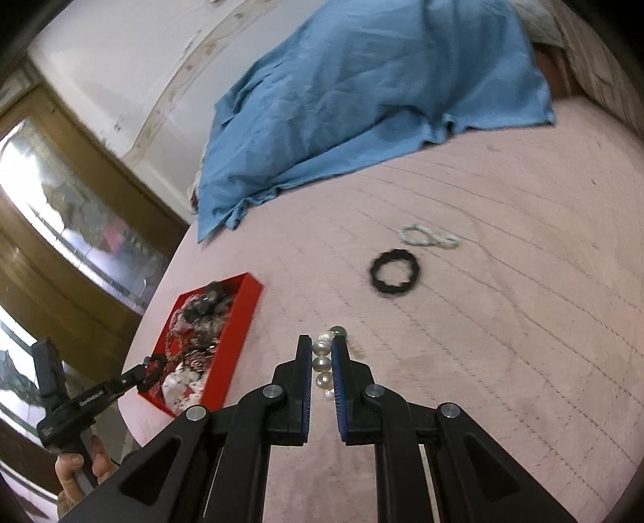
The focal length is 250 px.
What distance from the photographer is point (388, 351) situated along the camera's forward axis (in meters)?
0.202

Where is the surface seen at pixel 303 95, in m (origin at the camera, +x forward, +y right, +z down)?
(0.394, -0.028, -0.361)

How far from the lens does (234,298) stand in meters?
0.355

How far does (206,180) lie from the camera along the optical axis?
0.676m

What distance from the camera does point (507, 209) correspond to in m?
0.199

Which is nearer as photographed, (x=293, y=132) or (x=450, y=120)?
(x=450, y=120)

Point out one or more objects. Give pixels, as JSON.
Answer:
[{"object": "pearl bracelet", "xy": [322, 364]}]

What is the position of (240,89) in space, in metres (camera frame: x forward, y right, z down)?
(0.631, -0.262, -0.637)

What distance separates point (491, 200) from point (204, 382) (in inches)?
15.99

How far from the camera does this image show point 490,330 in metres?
0.156

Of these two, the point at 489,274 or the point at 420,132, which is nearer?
the point at 489,274

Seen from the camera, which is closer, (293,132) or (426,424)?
(426,424)

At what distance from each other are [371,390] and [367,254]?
0.226m

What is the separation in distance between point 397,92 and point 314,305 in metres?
0.388

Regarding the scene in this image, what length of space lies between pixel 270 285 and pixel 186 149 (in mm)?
1007

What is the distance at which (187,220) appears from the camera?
1.250 m

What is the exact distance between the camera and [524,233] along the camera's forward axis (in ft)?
0.570

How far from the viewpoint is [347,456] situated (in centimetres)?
15.8
